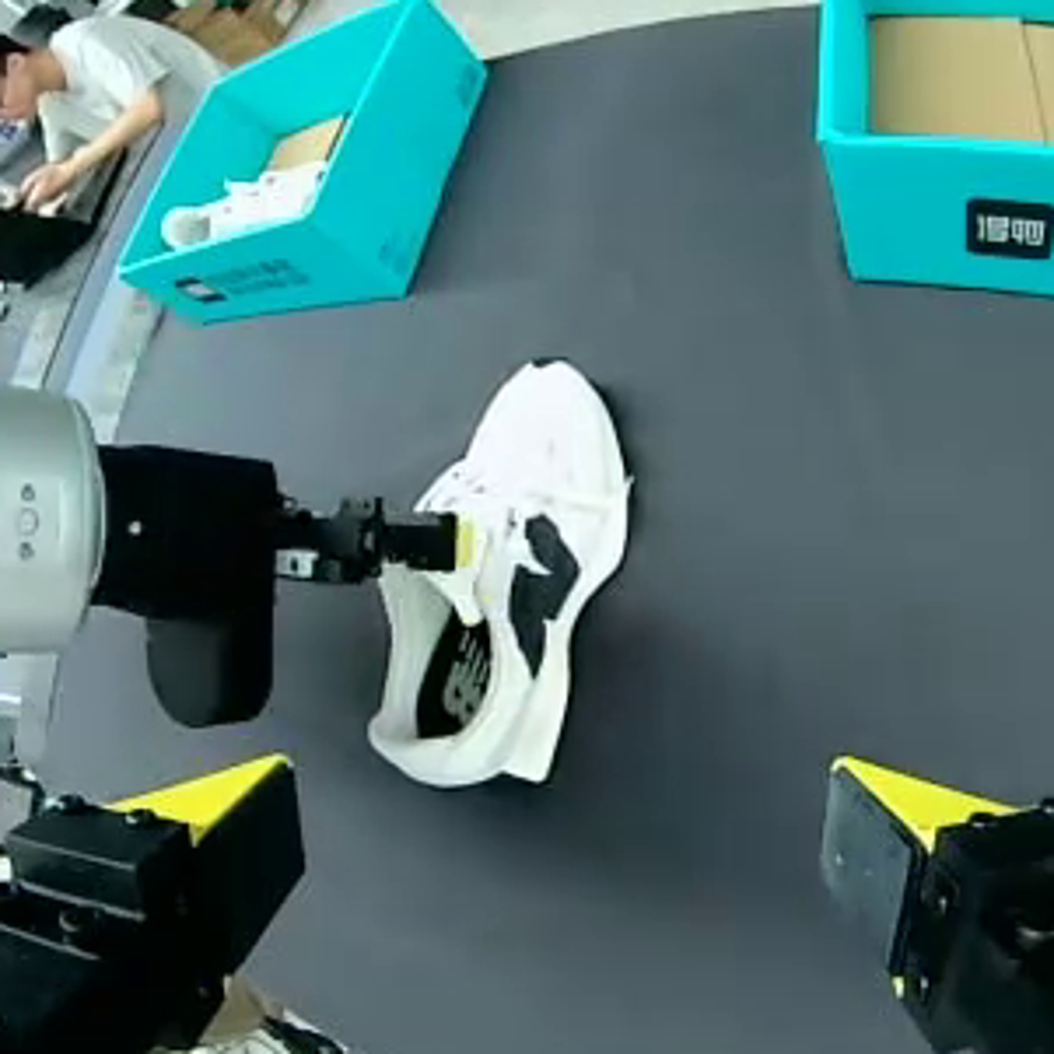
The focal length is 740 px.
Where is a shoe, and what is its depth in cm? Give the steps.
Pixel: (562, 516)
Opposite edges: (428, 781), (569, 366)
Apparent size = sqrt((569 - 428)^2 + (781 - 366)^2) = 438 px
True size ≈ 28.1 cm
Distance = focal length * true size / apparent size = 740 * 28.1 / 438 = 47.5 cm
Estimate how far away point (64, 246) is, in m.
1.220
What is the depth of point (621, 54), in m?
0.637
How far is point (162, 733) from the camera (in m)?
0.658
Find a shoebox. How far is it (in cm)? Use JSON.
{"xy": [390, 71], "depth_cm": 58.5}
